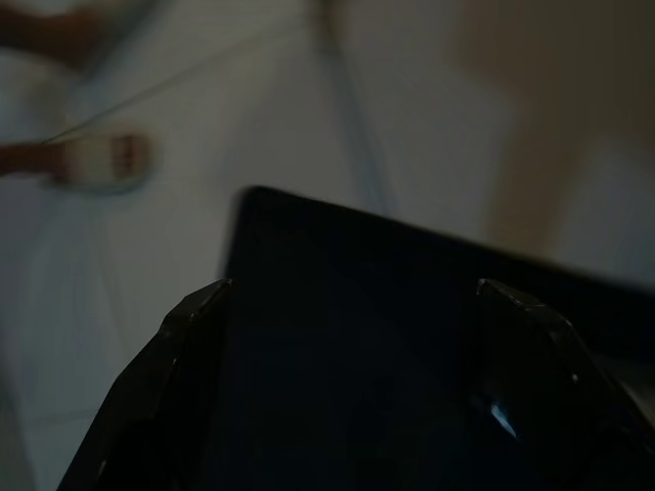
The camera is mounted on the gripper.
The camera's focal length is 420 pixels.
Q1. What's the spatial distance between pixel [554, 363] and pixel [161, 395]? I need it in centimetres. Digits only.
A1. 6.9

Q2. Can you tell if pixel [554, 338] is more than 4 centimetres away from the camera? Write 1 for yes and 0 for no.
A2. 1

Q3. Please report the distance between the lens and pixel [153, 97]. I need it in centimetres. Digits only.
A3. 81.9

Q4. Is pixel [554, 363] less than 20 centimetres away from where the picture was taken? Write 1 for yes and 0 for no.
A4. 1

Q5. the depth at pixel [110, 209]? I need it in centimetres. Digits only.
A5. 83.1

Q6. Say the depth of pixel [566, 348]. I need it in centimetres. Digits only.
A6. 7.6

